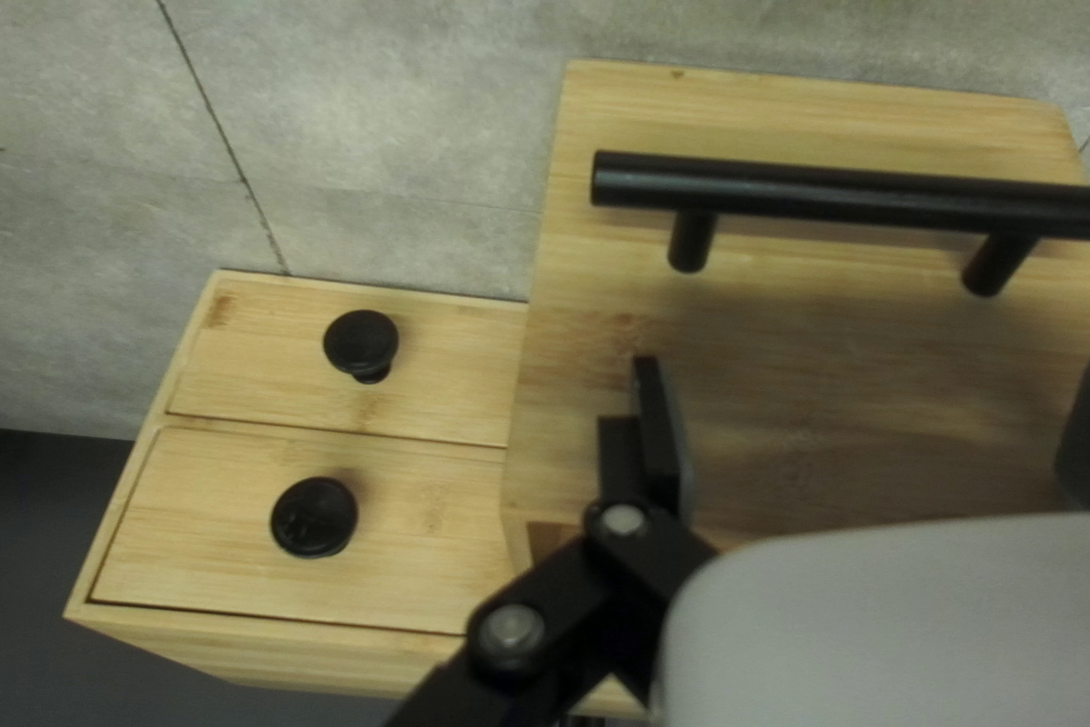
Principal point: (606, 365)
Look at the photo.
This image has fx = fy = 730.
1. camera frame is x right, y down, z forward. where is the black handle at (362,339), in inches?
(-4.0, -0.5, 12.0)
